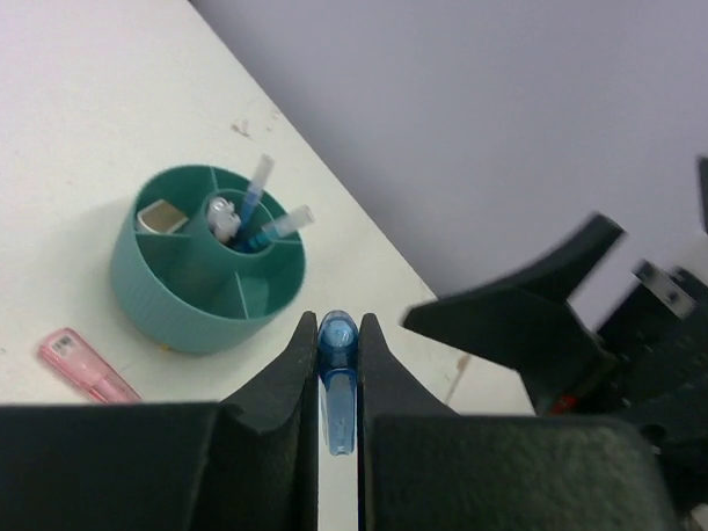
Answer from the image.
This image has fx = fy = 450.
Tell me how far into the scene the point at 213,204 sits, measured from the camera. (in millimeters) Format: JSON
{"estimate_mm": 301}
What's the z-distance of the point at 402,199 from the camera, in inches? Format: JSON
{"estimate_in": 26.8}
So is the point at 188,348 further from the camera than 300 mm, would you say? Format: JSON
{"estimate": true}
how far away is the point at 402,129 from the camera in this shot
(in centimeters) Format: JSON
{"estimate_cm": 63.6}
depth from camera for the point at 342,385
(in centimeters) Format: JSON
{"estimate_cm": 12.4}
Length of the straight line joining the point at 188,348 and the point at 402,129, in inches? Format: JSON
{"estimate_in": 16.6}
